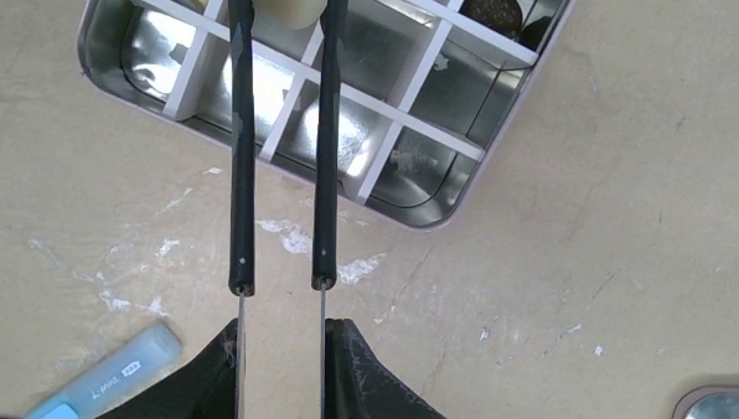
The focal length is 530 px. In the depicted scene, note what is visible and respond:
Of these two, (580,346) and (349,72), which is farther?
(580,346)

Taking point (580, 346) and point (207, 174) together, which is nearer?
point (207, 174)

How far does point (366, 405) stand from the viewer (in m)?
0.087

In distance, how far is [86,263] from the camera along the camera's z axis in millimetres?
293

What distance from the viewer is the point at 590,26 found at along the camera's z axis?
0.287 meters

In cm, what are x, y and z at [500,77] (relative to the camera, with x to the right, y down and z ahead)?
(6.6, -6.7, 28.2)

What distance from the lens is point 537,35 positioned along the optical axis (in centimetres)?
24.8

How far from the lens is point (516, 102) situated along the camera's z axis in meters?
0.235

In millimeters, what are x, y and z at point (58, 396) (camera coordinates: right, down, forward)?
(-187, 112, 298)

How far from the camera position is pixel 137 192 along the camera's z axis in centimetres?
28.6

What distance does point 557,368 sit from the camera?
33.1 cm

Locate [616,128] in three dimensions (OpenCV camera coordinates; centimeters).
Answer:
(13.2, -4.3, 30.0)

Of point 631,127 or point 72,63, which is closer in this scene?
point 72,63

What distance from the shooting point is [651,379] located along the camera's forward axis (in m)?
0.338

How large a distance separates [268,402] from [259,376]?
1.9 centimetres

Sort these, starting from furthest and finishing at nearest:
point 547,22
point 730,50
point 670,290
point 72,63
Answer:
point 670,290 → point 730,50 → point 72,63 → point 547,22

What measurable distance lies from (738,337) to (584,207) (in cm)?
13.2

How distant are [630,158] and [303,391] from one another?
9.10 inches

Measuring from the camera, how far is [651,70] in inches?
11.59

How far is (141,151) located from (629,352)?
310mm

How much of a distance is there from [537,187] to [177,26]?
20.9 cm

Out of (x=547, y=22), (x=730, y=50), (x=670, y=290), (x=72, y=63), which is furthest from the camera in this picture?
(x=670, y=290)

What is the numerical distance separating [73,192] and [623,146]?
30.3 centimetres
